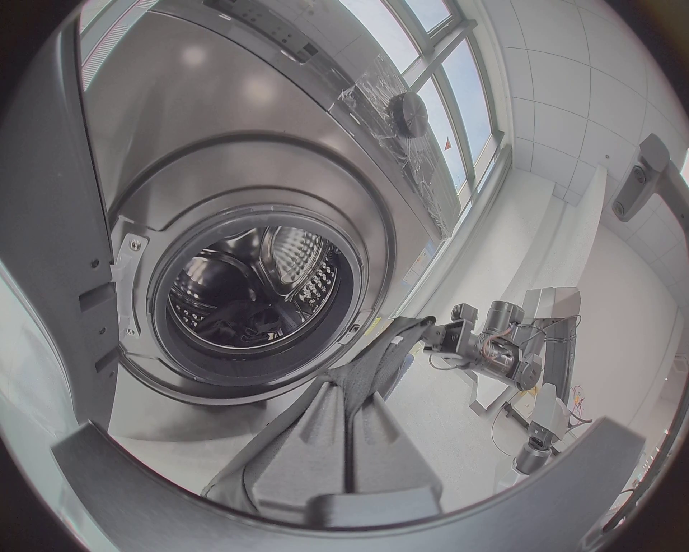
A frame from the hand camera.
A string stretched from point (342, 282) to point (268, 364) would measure 23 cm.
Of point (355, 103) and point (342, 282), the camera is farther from point (342, 282).
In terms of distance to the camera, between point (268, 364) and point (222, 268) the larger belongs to point (222, 268).
